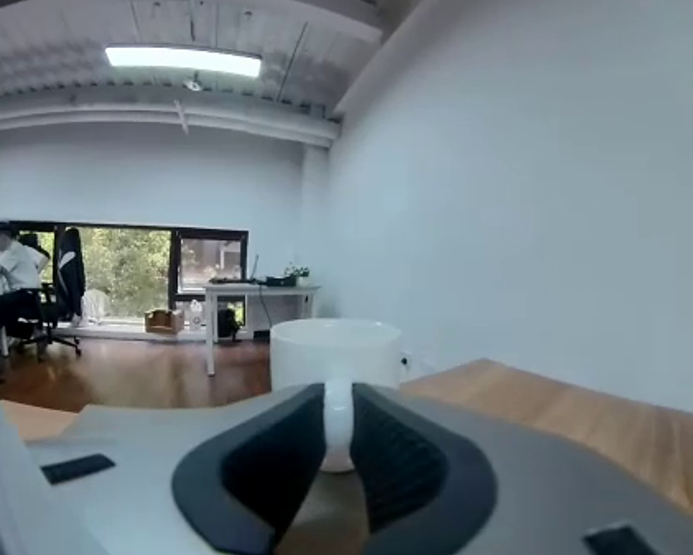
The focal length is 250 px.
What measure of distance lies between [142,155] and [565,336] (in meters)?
3.81

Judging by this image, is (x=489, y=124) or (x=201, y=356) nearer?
(x=489, y=124)

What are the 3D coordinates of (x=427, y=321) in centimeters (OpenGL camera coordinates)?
(42.8, -23.8, -128.5)

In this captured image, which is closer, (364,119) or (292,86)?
(364,119)

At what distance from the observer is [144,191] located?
2.29 m

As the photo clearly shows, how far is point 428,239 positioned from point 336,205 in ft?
4.54

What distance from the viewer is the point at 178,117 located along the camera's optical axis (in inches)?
75.31

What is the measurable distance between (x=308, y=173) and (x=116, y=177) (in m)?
2.34

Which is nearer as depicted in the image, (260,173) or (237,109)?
(237,109)

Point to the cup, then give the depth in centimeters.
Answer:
(336, 358), 11.0 centimeters

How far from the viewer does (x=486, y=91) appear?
2.891 feet

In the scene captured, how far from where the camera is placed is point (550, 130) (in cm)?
67.1

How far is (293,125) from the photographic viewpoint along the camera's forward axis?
2.33 m

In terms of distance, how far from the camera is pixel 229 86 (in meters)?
2.18

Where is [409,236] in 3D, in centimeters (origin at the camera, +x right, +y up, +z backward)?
(37.3, 24.3, -144.3)

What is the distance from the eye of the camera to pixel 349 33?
135.9cm

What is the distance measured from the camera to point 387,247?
1.64 meters

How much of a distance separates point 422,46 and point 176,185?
2799 mm
